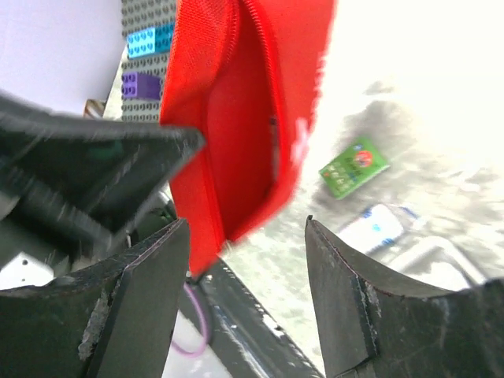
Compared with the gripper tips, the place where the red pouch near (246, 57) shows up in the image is higher.
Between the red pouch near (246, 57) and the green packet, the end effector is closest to the red pouch.
